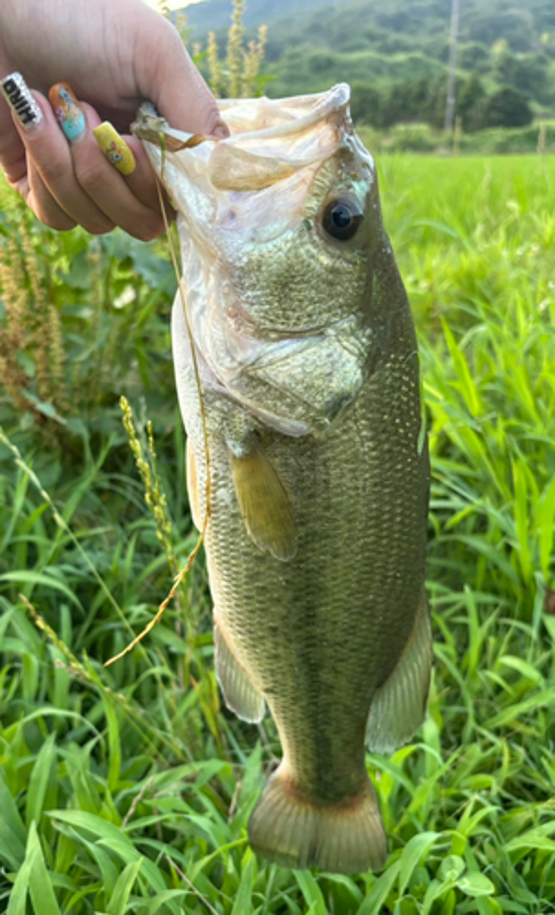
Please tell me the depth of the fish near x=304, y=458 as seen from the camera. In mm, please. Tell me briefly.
Maybe 346 millimetres.
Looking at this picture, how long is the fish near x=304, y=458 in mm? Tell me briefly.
About 310 millimetres, I think.
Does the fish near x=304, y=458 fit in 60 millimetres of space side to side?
Nope.
